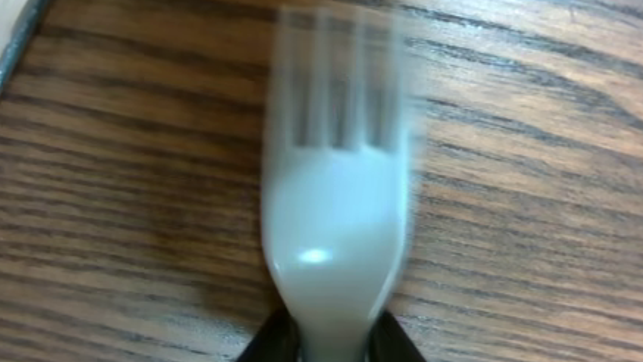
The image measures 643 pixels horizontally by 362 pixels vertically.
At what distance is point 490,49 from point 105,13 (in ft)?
0.207

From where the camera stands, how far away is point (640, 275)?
92 millimetres

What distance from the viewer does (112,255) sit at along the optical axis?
0.091 metres

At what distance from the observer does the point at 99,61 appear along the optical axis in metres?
0.079

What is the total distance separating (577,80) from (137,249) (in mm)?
84

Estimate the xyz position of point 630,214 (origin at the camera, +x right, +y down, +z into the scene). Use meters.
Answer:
(0.058, 0.006, 0.087)

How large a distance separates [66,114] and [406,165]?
0.059 m

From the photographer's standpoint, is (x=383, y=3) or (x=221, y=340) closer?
(x=383, y=3)

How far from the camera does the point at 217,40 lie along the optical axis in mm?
78

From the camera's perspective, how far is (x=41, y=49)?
0.257ft

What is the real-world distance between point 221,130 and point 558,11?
2.34 inches

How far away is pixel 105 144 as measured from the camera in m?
0.084

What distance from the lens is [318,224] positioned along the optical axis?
8.5 centimetres

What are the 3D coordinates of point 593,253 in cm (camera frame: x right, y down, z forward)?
(5.2, 1.4, 9.0)

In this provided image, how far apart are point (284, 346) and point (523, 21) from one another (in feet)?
0.218

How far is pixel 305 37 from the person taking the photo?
77 mm

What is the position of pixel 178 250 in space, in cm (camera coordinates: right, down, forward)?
(-2.7, 1.3, 9.1)

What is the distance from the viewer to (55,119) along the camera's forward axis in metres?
0.082
